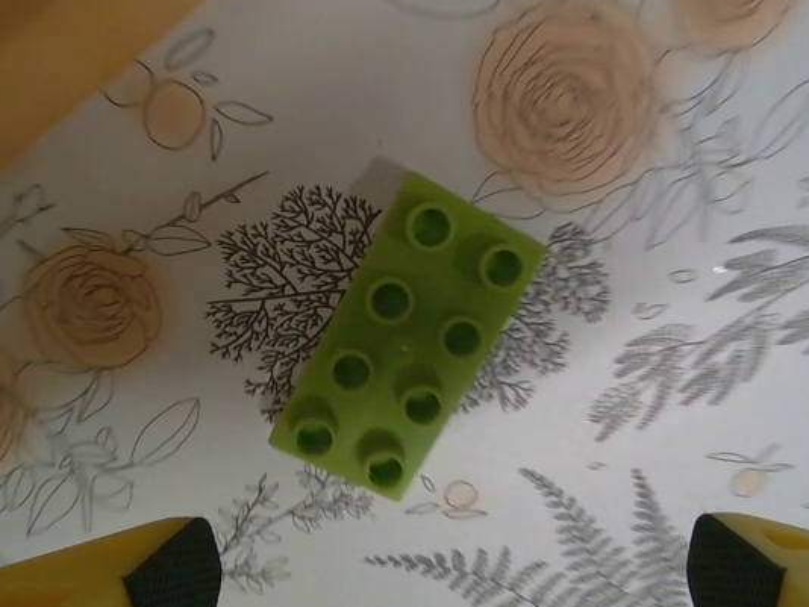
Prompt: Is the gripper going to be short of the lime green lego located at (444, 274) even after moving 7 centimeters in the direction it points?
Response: No

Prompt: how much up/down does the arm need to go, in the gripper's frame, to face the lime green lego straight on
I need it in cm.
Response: Shift 3 centimeters up to line up.

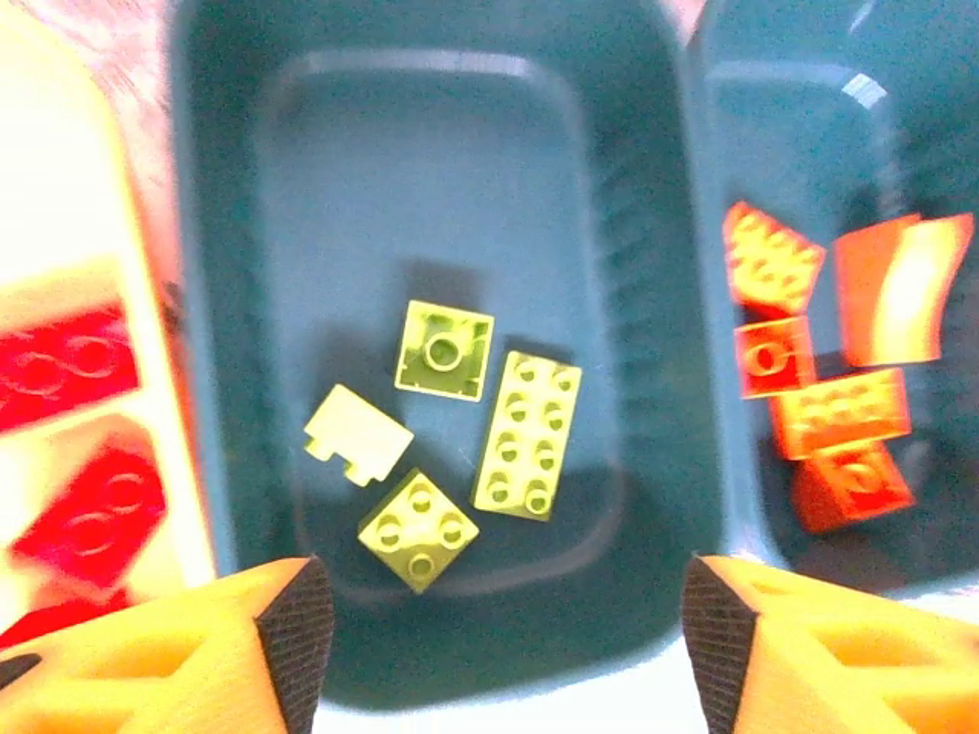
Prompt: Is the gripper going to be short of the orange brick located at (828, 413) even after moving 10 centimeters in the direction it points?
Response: Yes

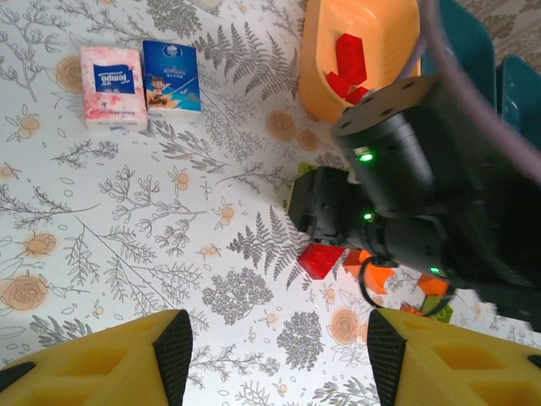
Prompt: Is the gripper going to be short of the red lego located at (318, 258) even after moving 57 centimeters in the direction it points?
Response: No

